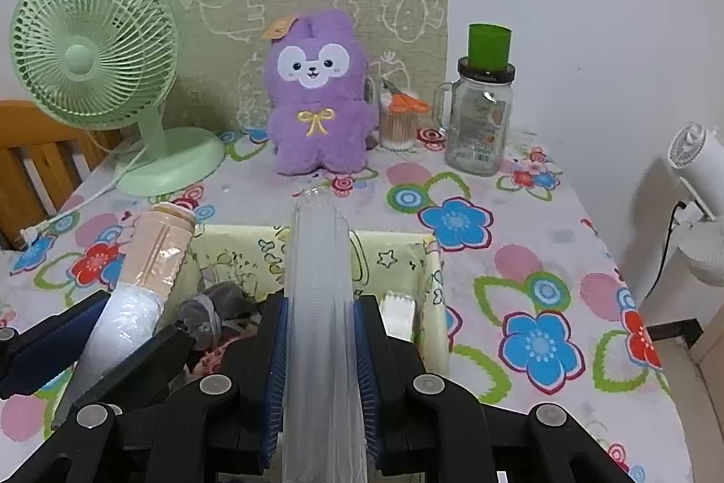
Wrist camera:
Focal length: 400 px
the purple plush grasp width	0.119 metres
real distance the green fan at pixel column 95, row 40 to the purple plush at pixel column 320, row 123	0.279 metres
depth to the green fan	0.341 metres
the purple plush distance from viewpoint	0.481 metres
